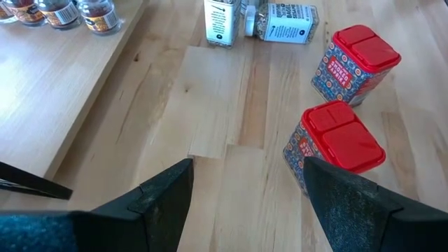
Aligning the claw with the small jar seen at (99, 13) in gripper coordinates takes 16.7 cm left and 9.4 cm up.
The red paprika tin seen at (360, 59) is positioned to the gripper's right.
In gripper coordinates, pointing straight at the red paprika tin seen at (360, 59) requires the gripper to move up.
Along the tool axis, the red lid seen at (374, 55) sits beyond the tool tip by 15.3 cm.
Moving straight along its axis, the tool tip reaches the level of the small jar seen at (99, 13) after 21.2 cm.
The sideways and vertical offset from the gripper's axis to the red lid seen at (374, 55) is 14.6 cm right and 4.7 cm up.
